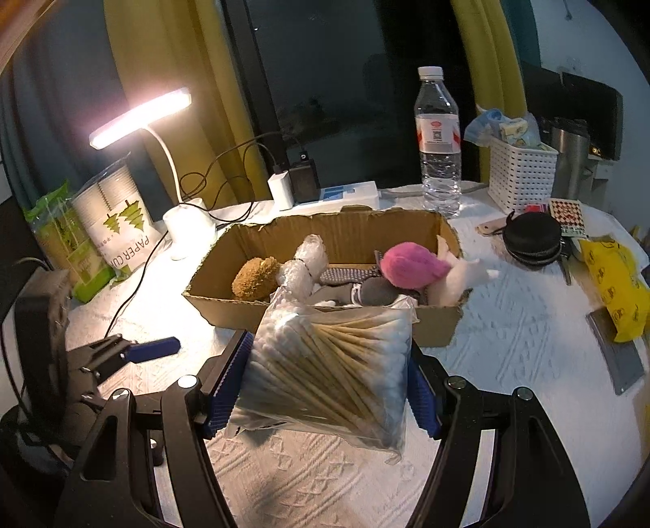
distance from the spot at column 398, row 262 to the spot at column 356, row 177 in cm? 80.2 cm
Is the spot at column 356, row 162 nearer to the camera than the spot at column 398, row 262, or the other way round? the spot at column 398, row 262
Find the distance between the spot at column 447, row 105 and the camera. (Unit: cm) 24.2 cm
